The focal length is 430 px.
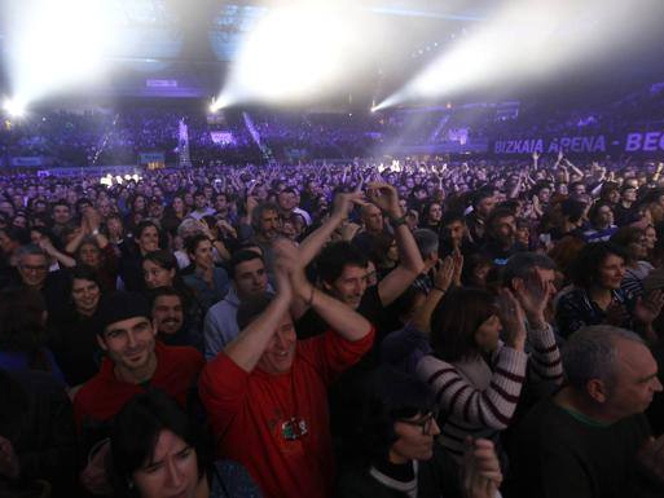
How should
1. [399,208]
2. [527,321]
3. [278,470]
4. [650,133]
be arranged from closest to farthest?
1. [278,470]
2. [527,321]
3. [399,208]
4. [650,133]

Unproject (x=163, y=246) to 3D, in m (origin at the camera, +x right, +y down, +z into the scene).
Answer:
(-2.40, -0.04, 5.94)

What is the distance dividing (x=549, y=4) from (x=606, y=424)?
27.9 m

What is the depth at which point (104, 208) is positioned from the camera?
842 centimetres

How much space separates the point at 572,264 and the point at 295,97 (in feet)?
141

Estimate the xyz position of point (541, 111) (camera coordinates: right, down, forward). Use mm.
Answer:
(14805, -9725, 30958)

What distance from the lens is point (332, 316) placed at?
202 centimetres

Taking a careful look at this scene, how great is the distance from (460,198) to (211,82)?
38.3 m

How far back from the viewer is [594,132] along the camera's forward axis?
66.4ft

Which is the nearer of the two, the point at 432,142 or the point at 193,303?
the point at 193,303

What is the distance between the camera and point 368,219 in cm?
545

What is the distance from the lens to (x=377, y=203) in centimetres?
320

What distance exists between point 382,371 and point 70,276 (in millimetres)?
3738

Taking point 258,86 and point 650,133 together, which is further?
point 258,86

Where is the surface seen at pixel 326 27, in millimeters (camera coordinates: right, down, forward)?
(-440, -17071, 32833)

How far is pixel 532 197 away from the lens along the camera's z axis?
8.85m

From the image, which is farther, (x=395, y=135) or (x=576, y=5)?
(x=395, y=135)

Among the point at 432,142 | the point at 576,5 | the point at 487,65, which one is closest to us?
the point at 576,5

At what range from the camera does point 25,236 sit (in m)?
5.79

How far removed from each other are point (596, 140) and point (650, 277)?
19.6 m

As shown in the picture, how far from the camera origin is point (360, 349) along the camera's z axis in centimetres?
210

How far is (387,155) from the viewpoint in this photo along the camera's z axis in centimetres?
3730

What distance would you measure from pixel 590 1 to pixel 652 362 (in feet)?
88.0
